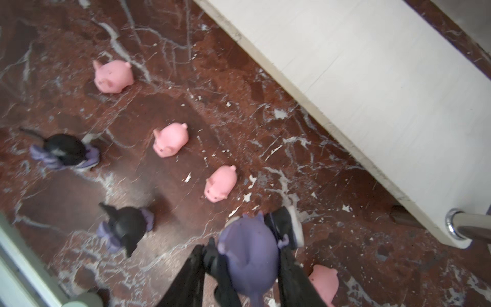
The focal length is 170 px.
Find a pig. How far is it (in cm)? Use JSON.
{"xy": [220, 182], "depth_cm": 21.1}
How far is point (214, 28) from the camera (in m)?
0.272
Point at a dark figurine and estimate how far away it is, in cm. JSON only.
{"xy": [130, 222], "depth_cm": 17.3}
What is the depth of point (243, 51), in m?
0.270
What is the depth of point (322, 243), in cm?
23.6
